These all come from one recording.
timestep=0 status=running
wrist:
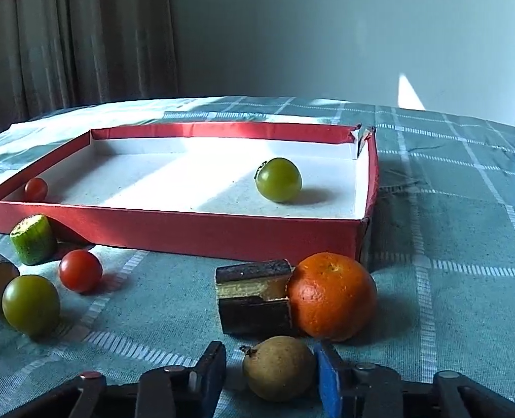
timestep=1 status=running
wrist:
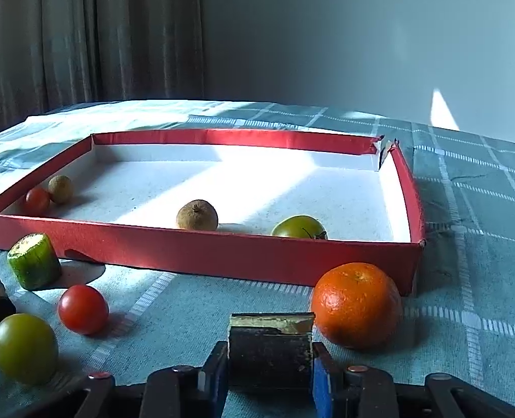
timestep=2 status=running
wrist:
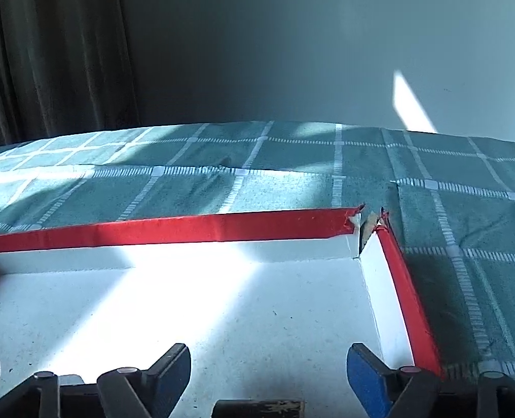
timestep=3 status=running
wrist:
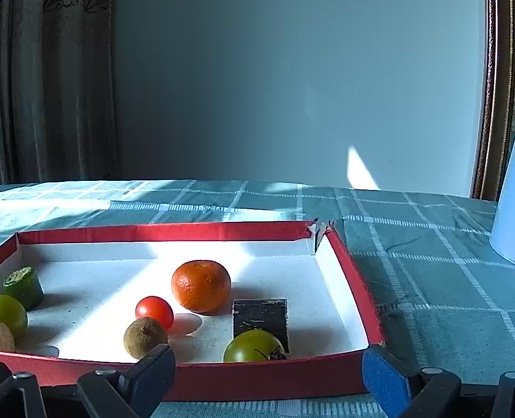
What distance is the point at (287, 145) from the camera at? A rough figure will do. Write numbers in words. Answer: Forty-six inches.
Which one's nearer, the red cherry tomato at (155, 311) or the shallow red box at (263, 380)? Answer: The shallow red box.
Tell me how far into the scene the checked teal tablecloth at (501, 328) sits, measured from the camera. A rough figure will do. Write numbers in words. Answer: Ten inches.
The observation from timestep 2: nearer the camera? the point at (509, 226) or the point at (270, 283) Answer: The point at (270, 283).
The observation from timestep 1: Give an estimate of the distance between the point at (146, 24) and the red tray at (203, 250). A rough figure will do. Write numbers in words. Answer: Forty-nine inches.
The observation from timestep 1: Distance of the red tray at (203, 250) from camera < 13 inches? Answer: Yes.
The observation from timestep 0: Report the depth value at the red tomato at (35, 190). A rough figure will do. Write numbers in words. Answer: Thirteen inches.
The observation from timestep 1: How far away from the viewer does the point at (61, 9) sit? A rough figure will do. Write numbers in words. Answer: Thirty-three inches.
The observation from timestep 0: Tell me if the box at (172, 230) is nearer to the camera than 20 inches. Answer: Yes.
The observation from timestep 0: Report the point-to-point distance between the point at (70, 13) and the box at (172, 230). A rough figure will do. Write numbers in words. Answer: Forty-five inches.
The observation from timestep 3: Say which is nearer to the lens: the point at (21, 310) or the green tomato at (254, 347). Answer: The green tomato at (254, 347).
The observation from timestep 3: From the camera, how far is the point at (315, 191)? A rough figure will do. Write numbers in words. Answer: Twenty-five inches.
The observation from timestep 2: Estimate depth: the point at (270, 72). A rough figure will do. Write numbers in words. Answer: Forty inches.
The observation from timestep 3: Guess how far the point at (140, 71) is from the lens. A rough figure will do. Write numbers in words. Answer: Fifty inches.
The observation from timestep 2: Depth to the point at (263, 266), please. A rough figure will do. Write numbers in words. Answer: Ten inches.
